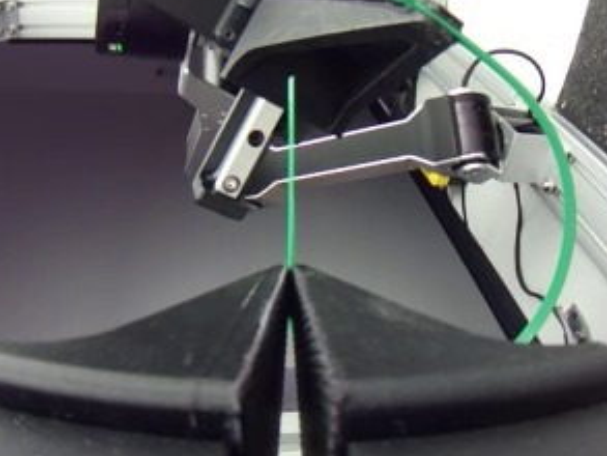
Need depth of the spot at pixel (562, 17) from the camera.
The spot at pixel (562, 17) sits about 43.9 centimetres away.
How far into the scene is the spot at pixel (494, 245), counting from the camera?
61.1 centimetres, roughly.
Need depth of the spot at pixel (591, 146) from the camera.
40.1 centimetres.
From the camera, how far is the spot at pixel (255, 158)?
17.7 centimetres.
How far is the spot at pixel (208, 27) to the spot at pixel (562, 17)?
Roughly 45.4 centimetres in a straight line.
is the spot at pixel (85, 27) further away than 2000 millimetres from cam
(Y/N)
N.
